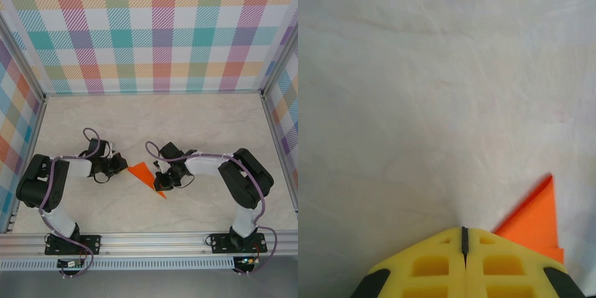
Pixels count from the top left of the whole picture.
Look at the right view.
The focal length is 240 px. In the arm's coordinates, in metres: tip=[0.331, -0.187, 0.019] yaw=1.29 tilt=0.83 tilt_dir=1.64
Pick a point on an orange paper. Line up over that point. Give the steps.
Orange paper: pixel (539, 214)
Where the gripper would land: (459, 238)
Offset right in the picture ≈ 0.059 m
Offset up in the picture ≈ -0.010 m (as if seen from straight overhead; perspective puts the point's pixel above the landing spot)
Picture right, in the arm's axes = (cos(yaw), sin(yaw)) = (cos(1.29), sin(1.29)) = (0.277, 0.961)
Picture up, in the arm's axes = (-sin(yaw), cos(yaw)) = (-0.961, 0.277)
Move = offset right * picture right + offset up * picture up = 0.059 * (0.277, 0.961) + (-0.010) * (-0.961, 0.277) = (0.026, 0.054) m
Goal = tip + move = (0.331, -0.187) + (0.026, 0.054) = (0.357, -0.133) m
Length of the move = sqrt(0.026^2 + 0.054^2) = 0.060 m
Lined up already (within 0.02 m)? 0.060 >= 0.02, so no
